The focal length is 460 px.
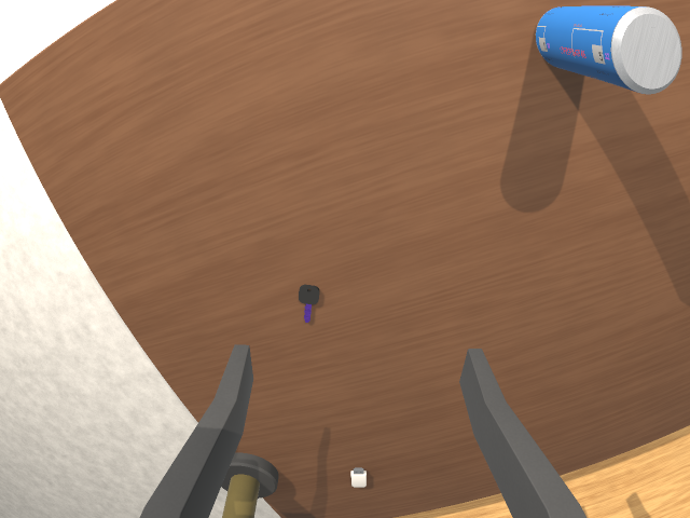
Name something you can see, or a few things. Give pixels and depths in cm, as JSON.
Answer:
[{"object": "can", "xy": [612, 44], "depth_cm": 20.9}, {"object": "plug", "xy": [358, 478], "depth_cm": 58.2}, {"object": "key", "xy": [308, 299], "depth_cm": 44.7}]

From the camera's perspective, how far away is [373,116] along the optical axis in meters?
0.364

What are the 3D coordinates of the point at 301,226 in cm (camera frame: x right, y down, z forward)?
(-3.9, -3.0, 41.4)

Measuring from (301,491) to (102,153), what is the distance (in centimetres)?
52.3

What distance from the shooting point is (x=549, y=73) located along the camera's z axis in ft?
1.111

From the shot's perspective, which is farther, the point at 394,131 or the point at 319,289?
the point at 319,289

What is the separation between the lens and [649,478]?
58.7cm

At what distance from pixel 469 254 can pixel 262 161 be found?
207 mm

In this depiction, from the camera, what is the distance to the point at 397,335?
0.470 m

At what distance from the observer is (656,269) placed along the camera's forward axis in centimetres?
42.3

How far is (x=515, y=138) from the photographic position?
368mm

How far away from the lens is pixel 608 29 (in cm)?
21.2

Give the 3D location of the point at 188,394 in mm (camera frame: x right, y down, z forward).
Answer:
(-192, 165, 525)

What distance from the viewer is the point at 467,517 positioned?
0.680 meters

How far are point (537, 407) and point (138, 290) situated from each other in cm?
48.7

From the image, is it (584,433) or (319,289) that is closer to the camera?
(319,289)

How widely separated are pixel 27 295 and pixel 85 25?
1354mm

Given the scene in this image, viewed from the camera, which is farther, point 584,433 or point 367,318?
point 584,433
